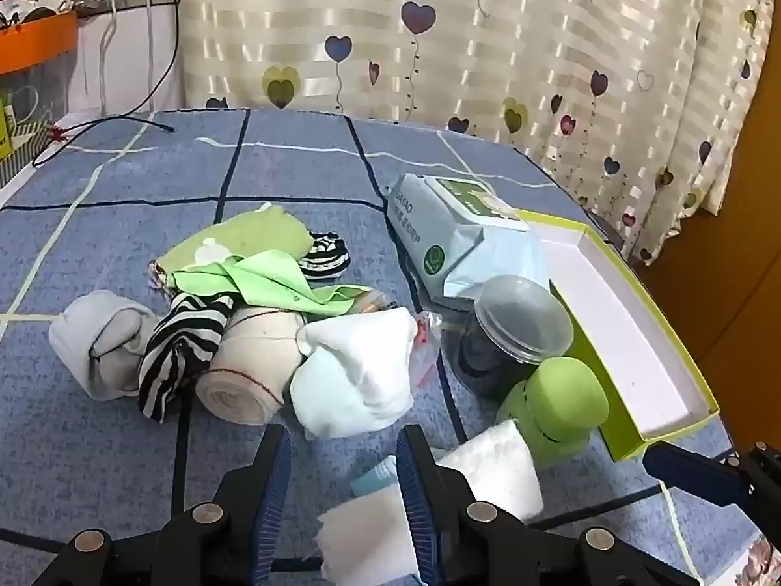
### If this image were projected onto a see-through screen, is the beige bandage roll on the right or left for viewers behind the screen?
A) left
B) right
B

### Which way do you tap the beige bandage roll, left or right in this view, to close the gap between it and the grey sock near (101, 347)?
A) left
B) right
A

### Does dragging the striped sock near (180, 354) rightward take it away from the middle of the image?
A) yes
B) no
B

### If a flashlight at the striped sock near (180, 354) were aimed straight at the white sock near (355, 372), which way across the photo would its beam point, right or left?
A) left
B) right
B

